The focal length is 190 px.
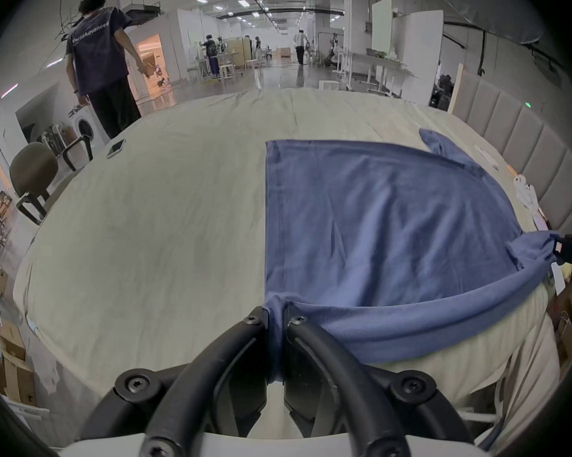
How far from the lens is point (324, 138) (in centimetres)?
40.6

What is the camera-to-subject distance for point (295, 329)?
8.1cm

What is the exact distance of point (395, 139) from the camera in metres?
0.428

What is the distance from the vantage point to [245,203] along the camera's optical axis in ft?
0.926

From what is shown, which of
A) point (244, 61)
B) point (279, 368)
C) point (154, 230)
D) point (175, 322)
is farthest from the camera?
point (244, 61)

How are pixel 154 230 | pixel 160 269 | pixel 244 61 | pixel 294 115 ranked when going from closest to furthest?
pixel 160 269 < pixel 154 230 < pixel 294 115 < pixel 244 61

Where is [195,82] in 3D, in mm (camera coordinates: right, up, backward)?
(-2668, 4437, -4148)

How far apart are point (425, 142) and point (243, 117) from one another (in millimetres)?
567

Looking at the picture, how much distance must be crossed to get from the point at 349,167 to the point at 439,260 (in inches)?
8.87

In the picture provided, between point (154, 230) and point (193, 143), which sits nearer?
point (154, 230)

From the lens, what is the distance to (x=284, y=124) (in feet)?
1.511

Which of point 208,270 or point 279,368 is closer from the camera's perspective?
point 279,368

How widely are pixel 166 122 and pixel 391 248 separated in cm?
83.7

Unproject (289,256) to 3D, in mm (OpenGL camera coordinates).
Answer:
(4, -34, -226)

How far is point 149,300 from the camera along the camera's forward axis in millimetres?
186

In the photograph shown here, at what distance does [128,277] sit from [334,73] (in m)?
5.967

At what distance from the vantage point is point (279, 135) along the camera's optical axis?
419 mm

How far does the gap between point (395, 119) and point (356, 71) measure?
510.7 centimetres

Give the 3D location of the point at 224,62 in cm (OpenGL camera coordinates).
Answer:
(-169.4, 477.3, -383.3)

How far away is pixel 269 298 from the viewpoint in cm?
19.5

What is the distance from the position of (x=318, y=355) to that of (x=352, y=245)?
186 millimetres

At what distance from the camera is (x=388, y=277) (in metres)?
0.205

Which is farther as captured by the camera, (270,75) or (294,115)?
(270,75)
